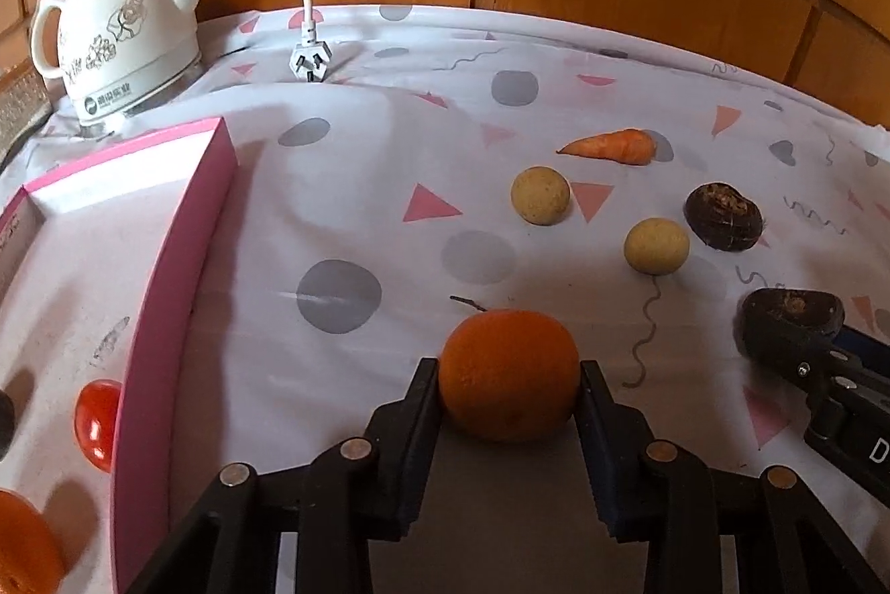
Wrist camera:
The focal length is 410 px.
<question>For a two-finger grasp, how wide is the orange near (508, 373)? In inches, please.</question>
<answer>Approximately 1.5 inches</answer>
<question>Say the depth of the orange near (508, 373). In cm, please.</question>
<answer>Approximately 9.8 centimeters</answer>
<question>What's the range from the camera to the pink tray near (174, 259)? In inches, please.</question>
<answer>Approximately 4.3 inches</answer>
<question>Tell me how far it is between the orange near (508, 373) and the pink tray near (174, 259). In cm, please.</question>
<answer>Approximately 11.9 centimeters</answer>
